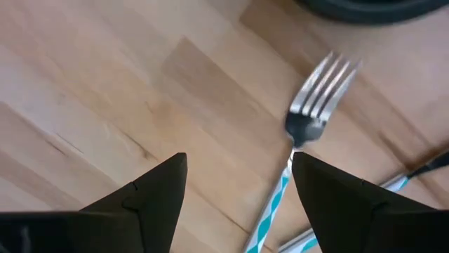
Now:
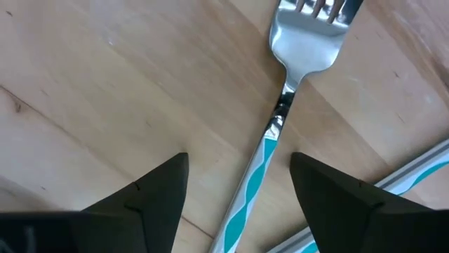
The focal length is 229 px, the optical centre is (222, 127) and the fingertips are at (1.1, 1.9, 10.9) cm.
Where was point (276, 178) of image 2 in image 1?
[289, 198]
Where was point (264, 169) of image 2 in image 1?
[282, 192]
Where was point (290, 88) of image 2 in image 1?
[297, 148]
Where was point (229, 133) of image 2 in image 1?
[261, 170]
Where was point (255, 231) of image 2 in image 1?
[276, 231]
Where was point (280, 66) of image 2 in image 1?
[290, 137]
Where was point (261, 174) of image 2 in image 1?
[280, 196]
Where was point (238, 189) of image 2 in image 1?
[266, 204]
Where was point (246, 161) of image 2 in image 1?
[271, 188]
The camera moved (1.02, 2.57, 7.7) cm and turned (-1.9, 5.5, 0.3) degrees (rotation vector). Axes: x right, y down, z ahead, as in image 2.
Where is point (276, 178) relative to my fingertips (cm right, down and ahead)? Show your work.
In image 1: (289, 198)
Lens distortion: small
With the camera's turn undone = (289, 198) rotated by (1.9, -5.5, -0.3) degrees = (266, 188)
Parallax in x = 266 - 276 = -10 px
Pixels from centre = 266 - 222 = 44 px
Depth = (focal length * move right - pixels from centre * move ahead) / parallax = (229 * 1.02 - 44 * 7.7) / (-10) = (233.58 - 338.8) / (-10) = -105.22 / (-10) = 10.5 cm
Right of the camera = (x - centre x) * depth / focal length = (276 - 222) * 10.5 / 229 = 2.5 cm
Down from the camera = (y - centre y) * depth / focal length = (178 - 127) * 10.5 / 229 = 2.3 cm
Offset = (right, down, depth) - fingertips = (2.5, 2.3, 10.5) - (1.1, 1.9, 10.9) = (1.4, 0.4, -0.4) cm
Between the fingers? yes
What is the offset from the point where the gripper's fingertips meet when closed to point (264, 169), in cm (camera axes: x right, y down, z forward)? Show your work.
In image 1: (282, 192)
Lens distortion: small, but the shift is too small to rely on once the turn is undone
Depth by eye ~ 10.3 cm
Right of the camera = (x - centre x) * depth / focal length = (264 - 222) * 10.3 / 229 = 1.9 cm
Down from the camera = (y - centre y) * depth / focal length = (169 - 127) * 10.3 / 229 = 1.9 cm
Offset = (right, down, depth) - fingertips = (1.9, 1.9, 10.3) - (1.1, 1.9, 10.9) = (0.8, 0.0, -0.6) cm
Between the fingers? yes
